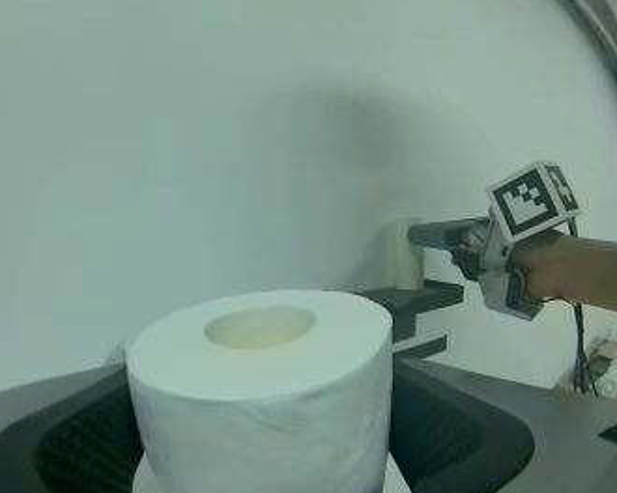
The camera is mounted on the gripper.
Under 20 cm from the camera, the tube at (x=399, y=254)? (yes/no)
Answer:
no
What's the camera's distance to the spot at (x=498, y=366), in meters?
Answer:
0.575 m
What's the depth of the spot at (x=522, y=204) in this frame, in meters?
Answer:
0.270 m
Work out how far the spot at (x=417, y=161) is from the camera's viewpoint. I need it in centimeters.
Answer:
45.0 cm
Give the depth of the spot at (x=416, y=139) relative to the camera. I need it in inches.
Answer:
17.7 in
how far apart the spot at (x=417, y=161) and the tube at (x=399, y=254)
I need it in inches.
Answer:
6.6 in
